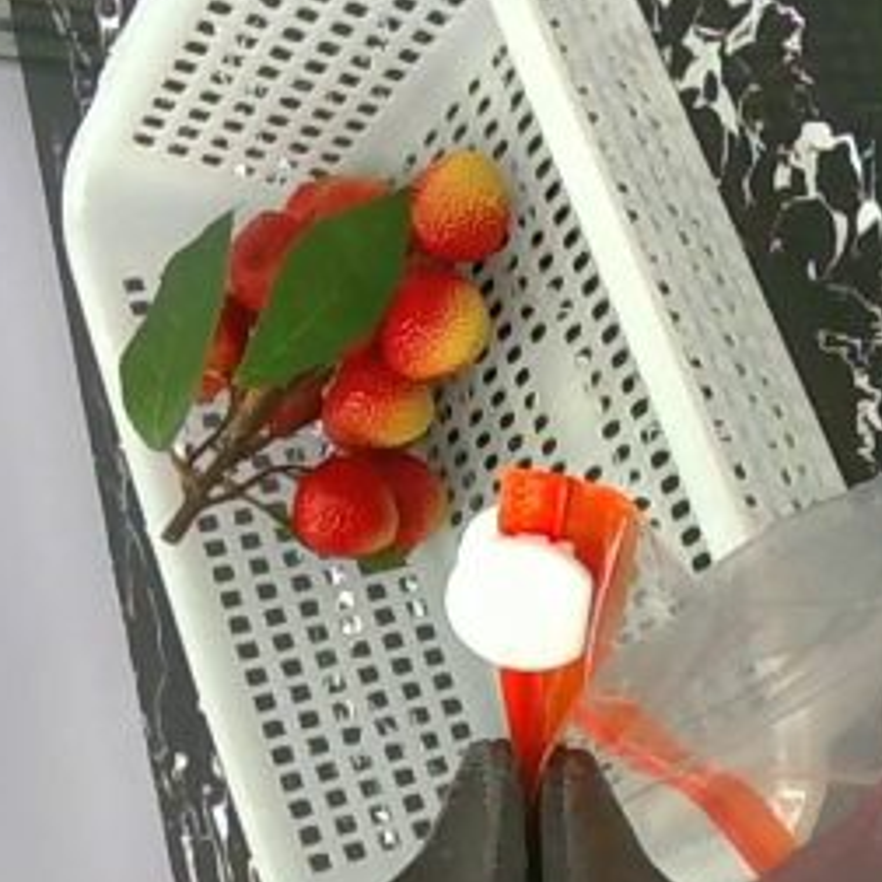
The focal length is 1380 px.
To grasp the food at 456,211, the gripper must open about 0.034 m.
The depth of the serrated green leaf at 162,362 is 0.450 m.
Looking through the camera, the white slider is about 0.135 m away.
